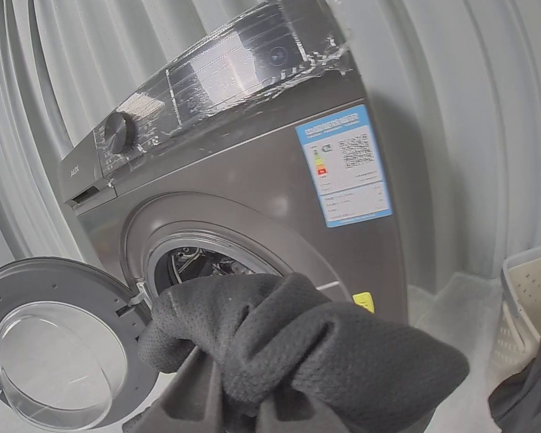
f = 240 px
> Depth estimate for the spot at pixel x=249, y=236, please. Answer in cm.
30.4
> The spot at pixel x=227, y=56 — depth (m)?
0.203
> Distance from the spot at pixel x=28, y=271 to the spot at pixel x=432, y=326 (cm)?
108.2
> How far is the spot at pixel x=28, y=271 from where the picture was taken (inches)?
12.1
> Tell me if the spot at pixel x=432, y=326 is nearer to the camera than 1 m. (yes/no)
Yes
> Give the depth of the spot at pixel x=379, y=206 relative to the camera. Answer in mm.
228
